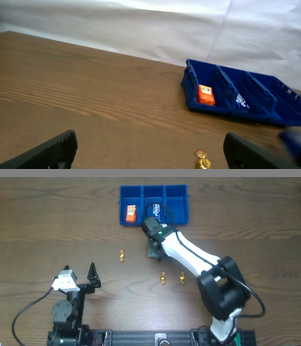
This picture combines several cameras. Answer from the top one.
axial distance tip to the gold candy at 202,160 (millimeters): 115
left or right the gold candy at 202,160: right
